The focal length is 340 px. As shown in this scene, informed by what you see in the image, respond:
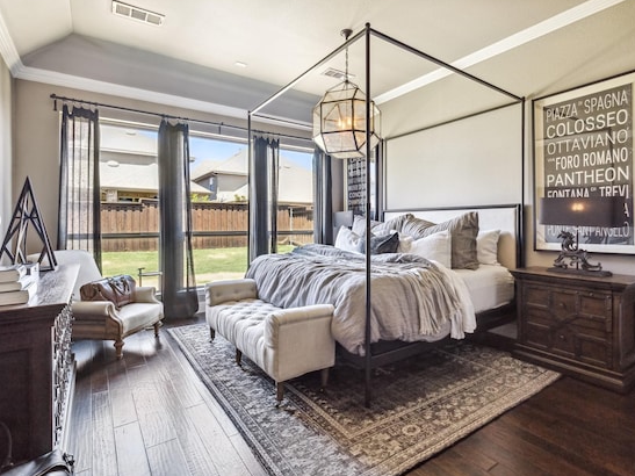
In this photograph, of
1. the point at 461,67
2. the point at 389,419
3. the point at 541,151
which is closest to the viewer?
the point at 389,419

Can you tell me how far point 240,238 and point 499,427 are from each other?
414cm

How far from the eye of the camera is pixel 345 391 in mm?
2491

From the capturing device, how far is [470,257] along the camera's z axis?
11.3 ft

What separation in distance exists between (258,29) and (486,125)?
8.86 feet

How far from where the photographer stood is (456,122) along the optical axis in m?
4.16

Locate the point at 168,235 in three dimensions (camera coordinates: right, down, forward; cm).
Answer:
(-192, -4, 447)

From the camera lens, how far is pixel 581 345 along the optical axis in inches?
106

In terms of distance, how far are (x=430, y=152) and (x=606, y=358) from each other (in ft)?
9.66

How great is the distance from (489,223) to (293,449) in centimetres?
311

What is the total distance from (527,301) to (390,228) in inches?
68.9

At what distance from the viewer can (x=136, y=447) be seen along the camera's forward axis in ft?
6.29

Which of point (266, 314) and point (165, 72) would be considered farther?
point (165, 72)

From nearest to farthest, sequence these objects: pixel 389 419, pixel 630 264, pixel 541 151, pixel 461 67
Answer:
pixel 389 419 → pixel 630 264 → pixel 541 151 → pixel 461 67

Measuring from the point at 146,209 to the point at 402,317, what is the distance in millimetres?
3676

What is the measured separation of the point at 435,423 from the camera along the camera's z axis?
2085 millimetres

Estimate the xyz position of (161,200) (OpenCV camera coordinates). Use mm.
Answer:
(-1999, -483, 4444)

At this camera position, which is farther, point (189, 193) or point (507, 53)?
point (189, 193)

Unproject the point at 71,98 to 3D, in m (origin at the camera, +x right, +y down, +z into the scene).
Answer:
(-2.84, -1.61, 4.01)

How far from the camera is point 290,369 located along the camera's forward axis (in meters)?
2.28

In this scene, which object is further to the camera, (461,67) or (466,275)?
(461,67)

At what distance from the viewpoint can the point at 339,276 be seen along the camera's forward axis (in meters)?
2.67

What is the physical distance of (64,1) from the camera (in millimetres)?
3042
